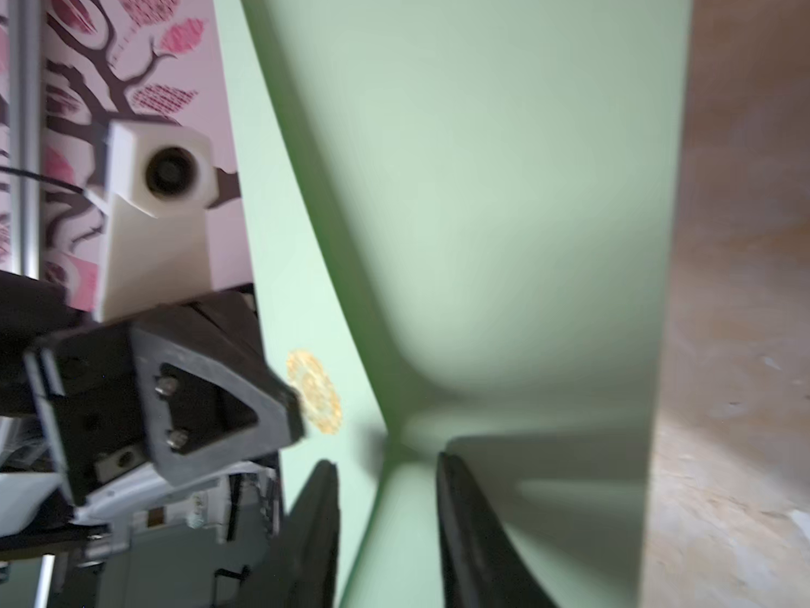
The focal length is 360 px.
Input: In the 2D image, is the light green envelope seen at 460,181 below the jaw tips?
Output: no
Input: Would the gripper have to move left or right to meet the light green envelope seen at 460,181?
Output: right
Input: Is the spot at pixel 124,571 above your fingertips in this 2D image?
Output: no
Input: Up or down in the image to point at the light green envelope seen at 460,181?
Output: up
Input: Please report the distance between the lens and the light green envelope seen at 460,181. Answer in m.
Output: 0.067 m
